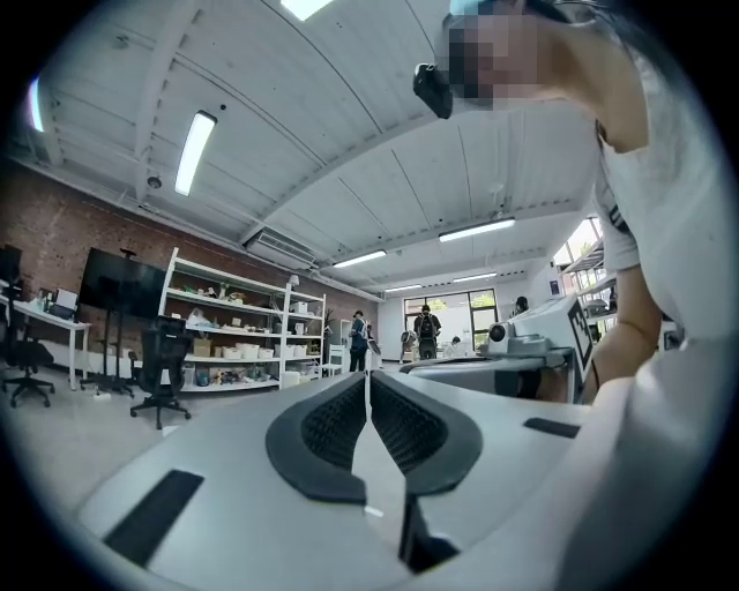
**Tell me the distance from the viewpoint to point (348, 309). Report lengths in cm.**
Looks like 549.3 cm.

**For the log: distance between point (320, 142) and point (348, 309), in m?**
Somewhere around 4.539 m.

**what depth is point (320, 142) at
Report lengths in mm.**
1519 mm from the camera.

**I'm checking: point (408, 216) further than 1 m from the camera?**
Yes

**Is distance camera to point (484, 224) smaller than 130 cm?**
No

